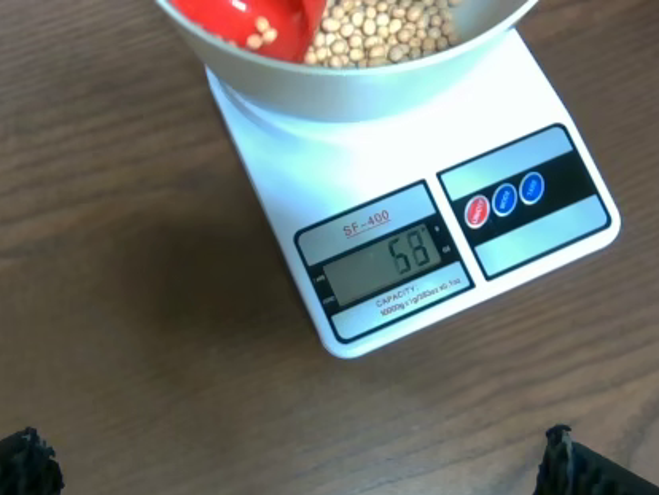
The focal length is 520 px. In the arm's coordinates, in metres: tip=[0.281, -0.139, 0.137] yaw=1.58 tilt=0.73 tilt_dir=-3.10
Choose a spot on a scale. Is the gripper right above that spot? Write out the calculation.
Scale: pixel (432, 204)
Going straight down, the gripper lands at: (304, 447)
Error right in the image ≈ 0.058 m
Error up in the image ≈ 0.107 m
Image right, in the arm's axes = (cos(yaw), sin(yaw)) = (cos(1.58), sin(1.58)) = (-0.009, 1.000)
Image up, in the arm's axes = (-sin(yaw), cos(yaw)) = (-1.000, -0.009)
Move = error right × image right + error up × image up = 0.058 × (-0.009, 1.000) + 0.107 × (-1.000, -0.009) = (-0.108, 0.057) m
New position = tip + move = (0.281, -0.139) + (-0.108, 0.057) = (0.173, -0.082) m
Distance to move = √((-0.108)² + 0.057²) = 0.122 m
Lined up (within 0.02 m)? 0.122 ≥ 0.02, so no
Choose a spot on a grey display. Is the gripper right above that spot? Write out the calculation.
Grey display: pixel (386, 263)
Going straight down, the gripper lands at: (304, 447)
Error right in the image ≈ 0.037 m
Error up in the image ≈ 0.081 m
Image right, in the arm's axes = (cos(yaw), sin(yaw)) = (cos(1.58), sin(1.58)) = (-0.009, 1.000)
Image up, in the arm's axes = (-sin(yaw), cos(yaw)) = (-1.000, -0.009)
Move = error right × image right + error up × image up = 0.037 × (-0.009, 1.000) + 0.081 × (-1.000, -0.009) = (-0.081, 0.036) m
New position = tip + move = (0.281, -0.139) + (-0.081, 0.036) = (0.200, -0.103) m
Distance to move = √((-0.081)² + 0.036²) = 0.089 m
Lined up (within 0.02 m)? 0.089 ≥ 0.02, so no
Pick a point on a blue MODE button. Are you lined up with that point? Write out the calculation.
Blue MODE button: pixel (530, 188)
Going straight down, the gripper lands at: (304, 447)
Error right in the image ≈ 0.104 m
Error up in the image ≈ 0.117 m
Image right, in the arm's axes = (cos(yaw), sin(yaw)) = (cos(1.58), sin(1.58)) = (-0.009, 1.000)
Image up, in the arm's axes = (-sin(yaw), cos(yaw)) = (-1.000, -0.009)
Move = error right × image right + error up × image up = 0.104 × (-0.009, 1.000) + 0.117 × (-1.000, -0.009) = (-0.118, 0.103) m
New position = tip + move = (0.281, -0.139) + (-0.118, 0.103) = (0.163, -0.036) m
Distance to move = √((-0.118)² + 0.103²) = 0.157 m
Lined up (within 0.02 m)? 0.157 ≥ 0.02, so no
